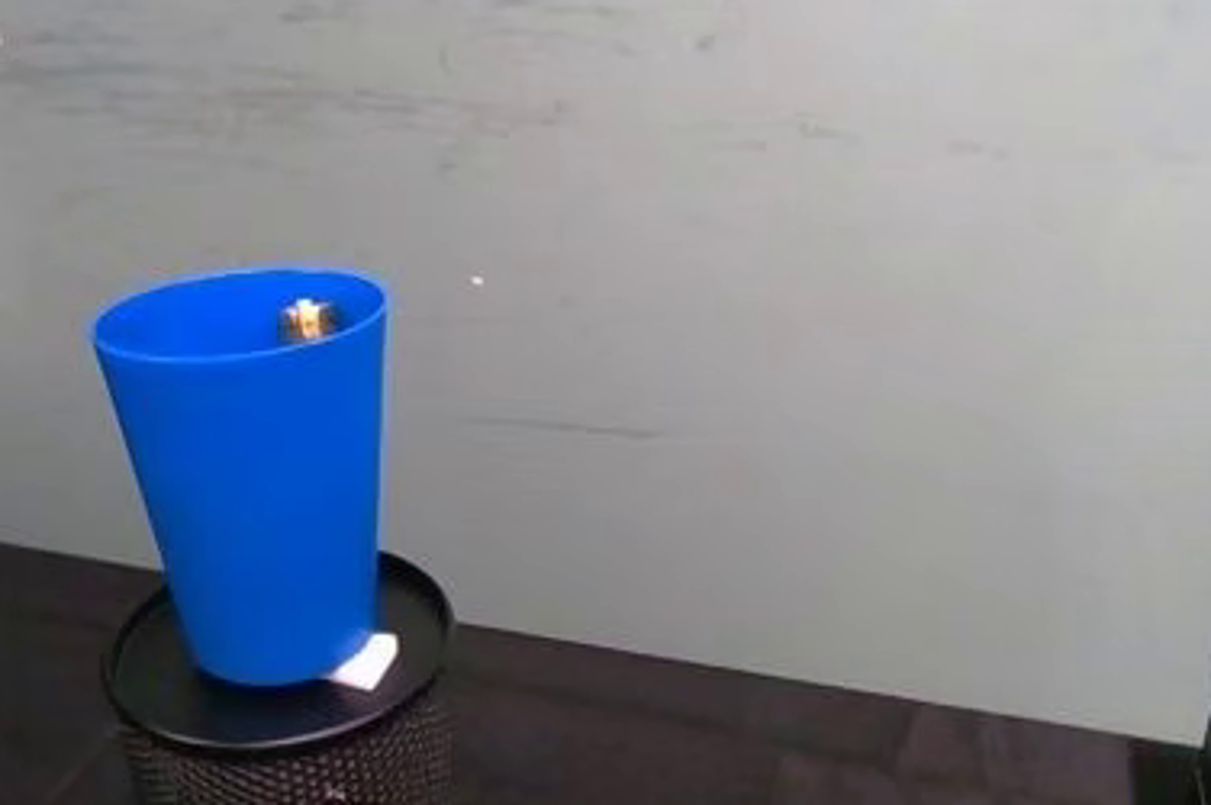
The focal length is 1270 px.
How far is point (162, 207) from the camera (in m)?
0.819
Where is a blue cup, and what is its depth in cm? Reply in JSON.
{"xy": [246, 423], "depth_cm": 24.7}
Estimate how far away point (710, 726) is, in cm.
42.4
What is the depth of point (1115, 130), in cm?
61.0
